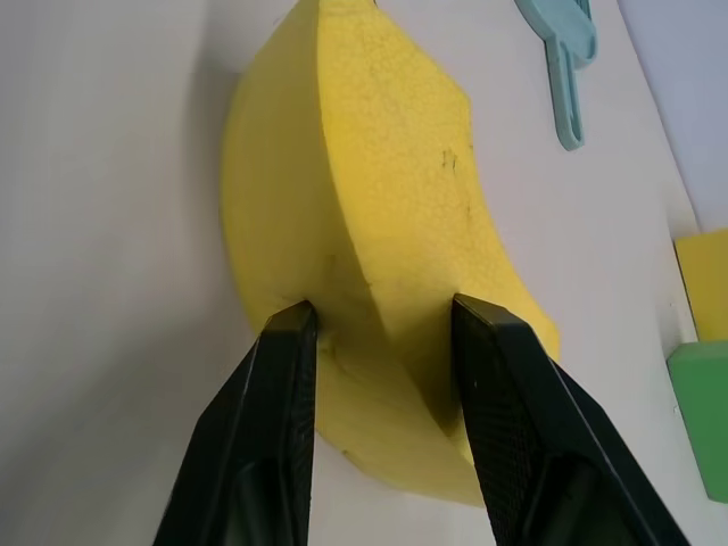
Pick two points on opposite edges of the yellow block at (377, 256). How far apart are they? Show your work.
Real size ≈ 7.0 cm
Edge pixels: (246, 307), (488, 214)
Size in pixels = √((488 - 246)² + (307 - 214)²) = 259 px
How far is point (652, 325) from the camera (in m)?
0.35
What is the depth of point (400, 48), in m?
0.11
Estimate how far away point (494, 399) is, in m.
0.07
